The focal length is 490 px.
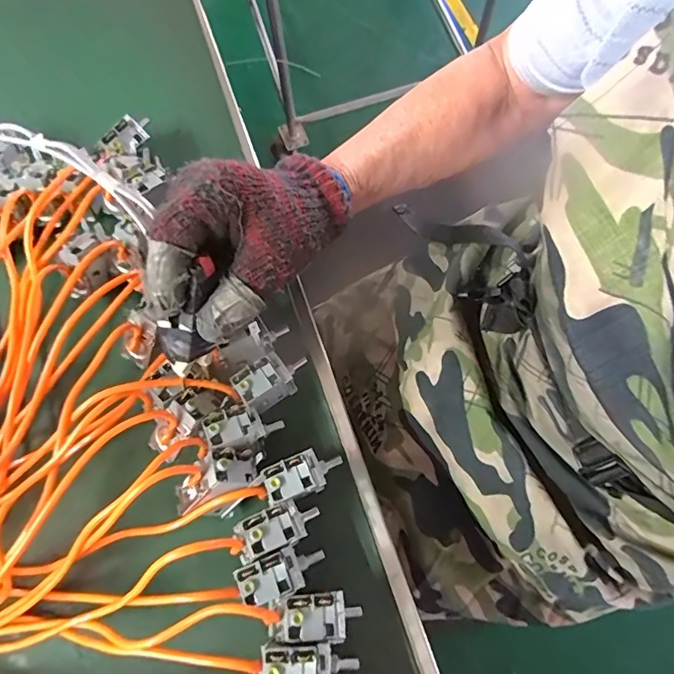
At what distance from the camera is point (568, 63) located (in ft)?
0.992

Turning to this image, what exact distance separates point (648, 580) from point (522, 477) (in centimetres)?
12.8

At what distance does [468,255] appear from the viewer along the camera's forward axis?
17.47 inches

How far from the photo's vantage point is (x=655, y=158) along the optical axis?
0.217 meters

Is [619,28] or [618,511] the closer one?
[619,28]

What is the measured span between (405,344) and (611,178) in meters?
0.242

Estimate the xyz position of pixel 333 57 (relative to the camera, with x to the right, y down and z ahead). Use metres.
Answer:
(-0.010, -0.871, 1.517)

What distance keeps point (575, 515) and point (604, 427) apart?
9.9cm

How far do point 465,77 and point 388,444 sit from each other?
301 mm

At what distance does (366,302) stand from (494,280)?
12.6 cm

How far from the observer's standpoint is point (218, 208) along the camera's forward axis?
271 millimetres

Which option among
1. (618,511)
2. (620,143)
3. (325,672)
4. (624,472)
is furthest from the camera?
(618,511)

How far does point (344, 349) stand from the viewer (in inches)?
19.12

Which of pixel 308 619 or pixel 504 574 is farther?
pixel 504 574

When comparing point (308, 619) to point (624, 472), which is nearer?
point (308, 619)

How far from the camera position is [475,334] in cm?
42.4

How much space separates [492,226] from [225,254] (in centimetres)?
27.4

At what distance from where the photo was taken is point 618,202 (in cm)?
23.4

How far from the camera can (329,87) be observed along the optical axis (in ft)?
5.021

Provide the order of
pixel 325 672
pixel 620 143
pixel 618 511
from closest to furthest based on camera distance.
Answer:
1. pixel 620 143
2. pixel 325 672
3. pixel 618 511

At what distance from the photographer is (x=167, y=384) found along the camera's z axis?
1.054 ft

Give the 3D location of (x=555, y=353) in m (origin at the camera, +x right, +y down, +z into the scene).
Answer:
(0.157, 0.012, 0.349)

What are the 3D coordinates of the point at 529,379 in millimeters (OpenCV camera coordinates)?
(150, 33, 378)
